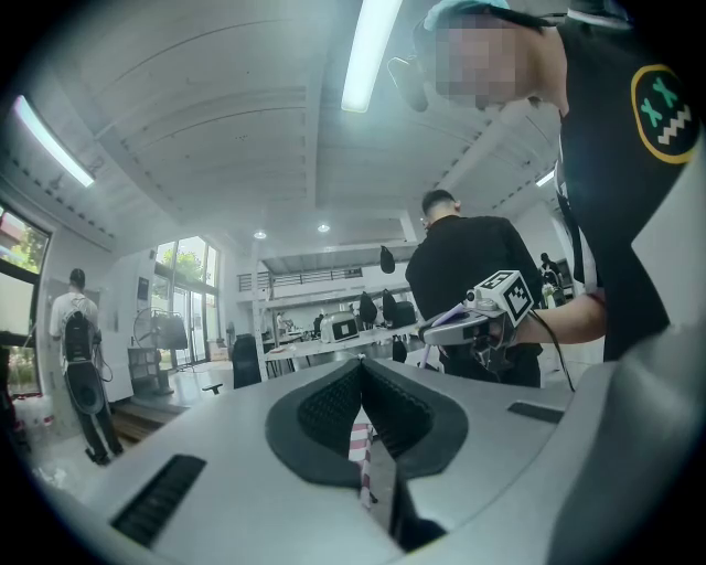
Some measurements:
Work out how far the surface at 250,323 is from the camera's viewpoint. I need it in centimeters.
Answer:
Somewhere near 701.7 cm.
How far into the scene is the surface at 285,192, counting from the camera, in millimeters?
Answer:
About 1933 mm.
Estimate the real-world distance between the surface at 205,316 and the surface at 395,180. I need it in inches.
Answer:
About 265.9 in, straight-line.
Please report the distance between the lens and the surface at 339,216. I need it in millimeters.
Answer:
The camera is 2355 mm from the surface at 339,216.
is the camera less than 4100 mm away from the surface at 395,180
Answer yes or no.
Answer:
Yes.
